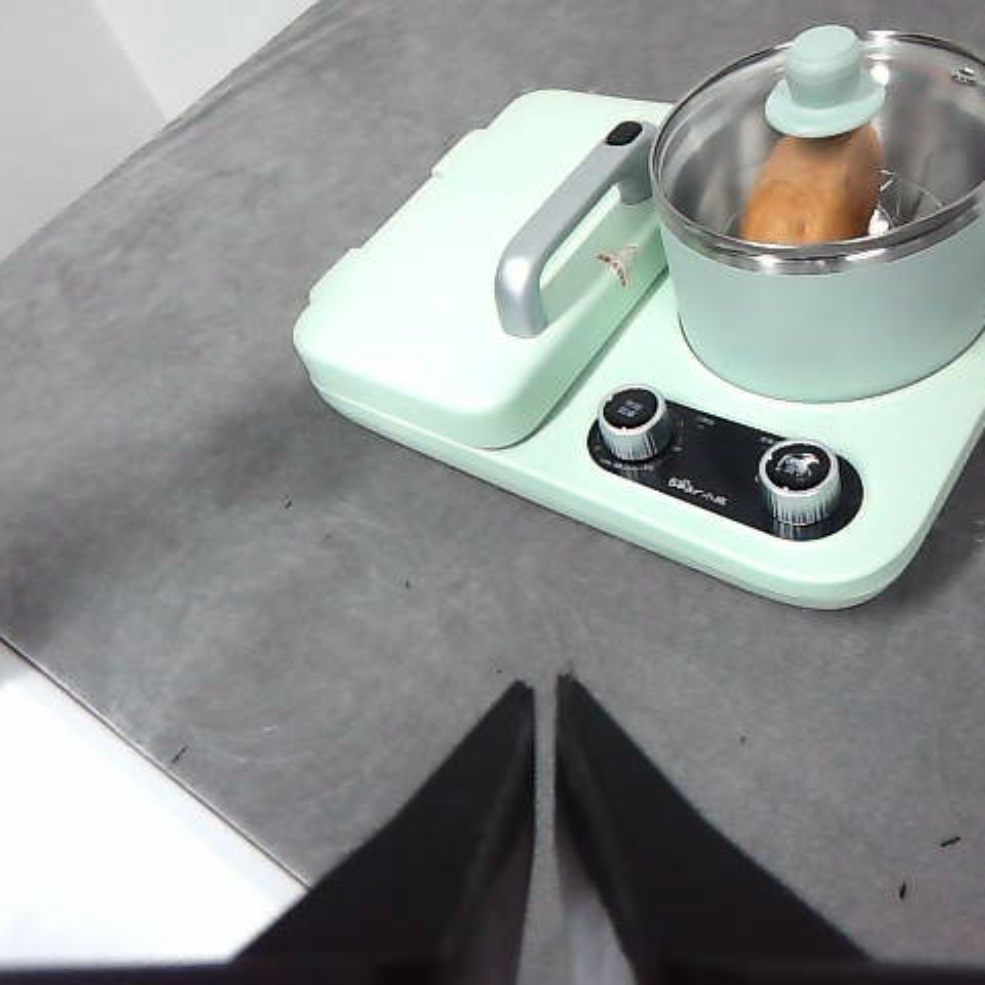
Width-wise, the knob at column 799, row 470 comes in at 3 cm.
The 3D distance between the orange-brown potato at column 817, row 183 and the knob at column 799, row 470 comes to 13 cm.
